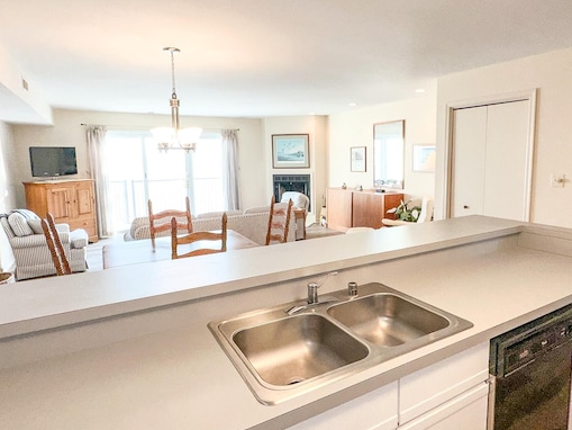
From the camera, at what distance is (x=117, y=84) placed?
14.2 feet

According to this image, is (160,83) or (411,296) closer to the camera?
(411,296)

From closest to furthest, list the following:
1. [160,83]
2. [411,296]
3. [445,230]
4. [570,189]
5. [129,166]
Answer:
[411,296]
[445,230]
[570,189]
[160,83]
[129,166]

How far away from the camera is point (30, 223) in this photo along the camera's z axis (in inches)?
189

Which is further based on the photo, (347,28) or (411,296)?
(347,28)

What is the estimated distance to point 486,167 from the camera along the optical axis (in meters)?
3.60

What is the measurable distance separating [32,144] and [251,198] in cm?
413

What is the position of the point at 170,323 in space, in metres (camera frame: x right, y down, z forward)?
(-0.40, 0.37, 1.29)

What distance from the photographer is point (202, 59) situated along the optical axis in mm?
3215

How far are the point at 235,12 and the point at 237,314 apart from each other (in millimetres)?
1851

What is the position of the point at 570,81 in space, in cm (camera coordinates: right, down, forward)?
(243, -114, 278)

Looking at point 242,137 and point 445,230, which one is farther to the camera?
point 242,137

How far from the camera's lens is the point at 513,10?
2067mm

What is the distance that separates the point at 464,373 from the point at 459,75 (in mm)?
3511

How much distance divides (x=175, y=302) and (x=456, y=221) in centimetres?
190

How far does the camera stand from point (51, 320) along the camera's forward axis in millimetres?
1112

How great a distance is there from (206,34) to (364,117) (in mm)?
4567

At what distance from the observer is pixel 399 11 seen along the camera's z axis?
2124mm

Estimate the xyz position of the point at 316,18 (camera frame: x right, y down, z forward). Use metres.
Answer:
(0.21, -1.30, 2.27)

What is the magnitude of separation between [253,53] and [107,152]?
16.7 feet

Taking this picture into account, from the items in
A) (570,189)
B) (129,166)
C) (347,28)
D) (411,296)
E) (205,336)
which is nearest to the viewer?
(205,336)

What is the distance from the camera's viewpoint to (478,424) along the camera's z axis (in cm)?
127

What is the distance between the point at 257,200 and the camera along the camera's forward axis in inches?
329
